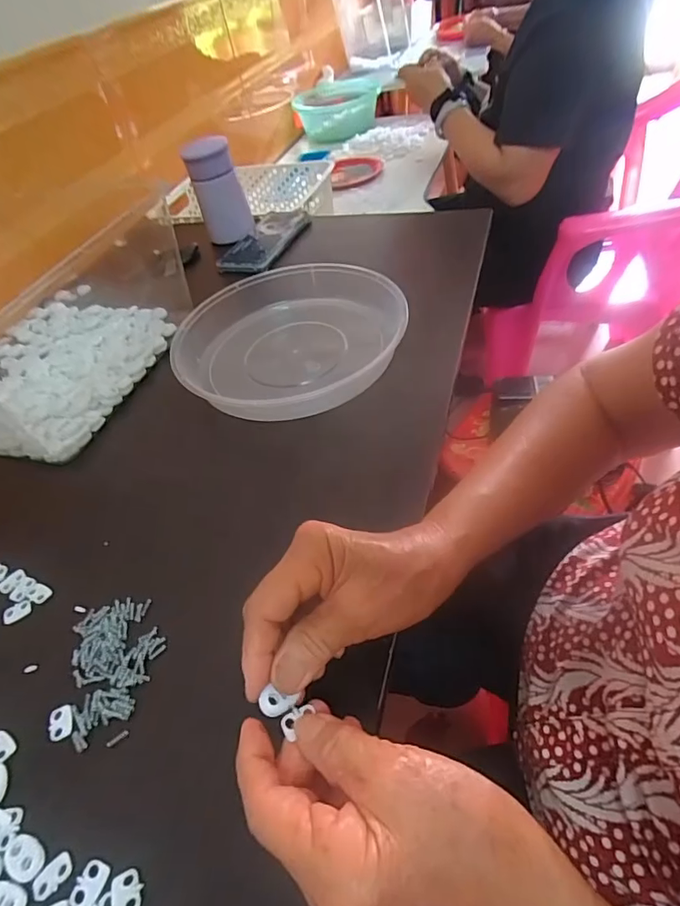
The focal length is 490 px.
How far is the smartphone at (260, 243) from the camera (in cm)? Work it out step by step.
Edge pixels: (231, 274), (302, 211)
Real size parallel to the image plane ~ 13.5 cm
Apparent size = sqrt((302 - 231)**2 + (274 - 211)**2) = 95 px
Depth = focal length * real size / apparent size = 490 * 13.5 / 95 = 69.6 cm
